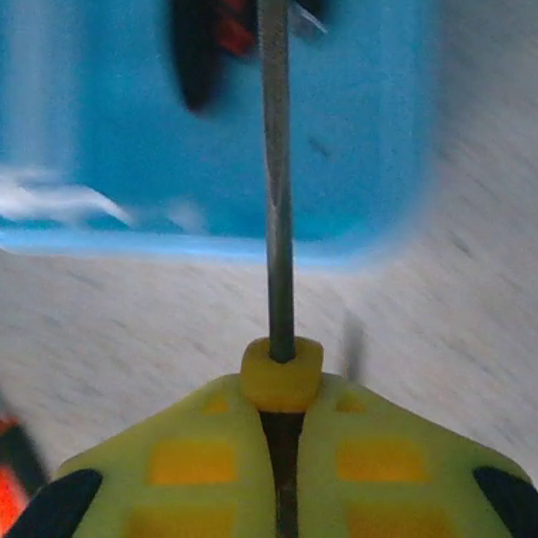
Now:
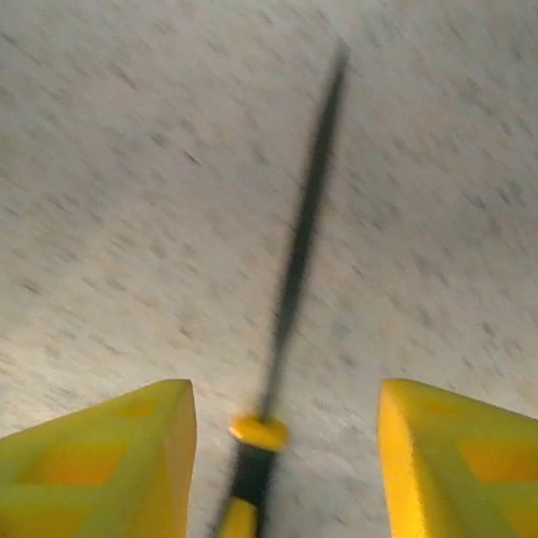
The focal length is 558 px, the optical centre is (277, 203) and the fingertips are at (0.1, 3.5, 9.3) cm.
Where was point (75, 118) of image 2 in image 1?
[172, 379]
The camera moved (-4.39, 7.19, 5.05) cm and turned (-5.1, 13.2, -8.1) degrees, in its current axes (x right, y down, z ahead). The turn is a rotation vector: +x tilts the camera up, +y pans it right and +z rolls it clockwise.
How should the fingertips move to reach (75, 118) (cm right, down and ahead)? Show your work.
In image 1: (172, 379)
Lens distortion: small
Without the rotation = (172, 379) rotated by (5.1, -13.2, 8.1) degrees = (12, 311)
Parallax in y = 311 - 118 = 193 px
Pixels from centre = 311 - 203 = 108 px
Depth = (focal length * move down - pixels from centre * move ahead) / parallax = (558 * 7.19 - 108 * 5.05) / 193 = (4012.02 - 545.4) / 193 = 3466.62 / 193 = 18.0 cm
Right of the camera = (x - centre x) * depth / focal length = (75 - 277) * 18.0 / 558 = -6.5 cm
Down from the camera = (y - centre y) * depth / focal length = (118 - 203) * 18.0 / 558 = -2.7 cm
Offset = (right, down, depth) - fingertips = (-6.5, -2.7, 18.0) - (0.1, 3.5, 9.3) = (-6.6, -6.2, 8.7) cm
Between the fingers? no
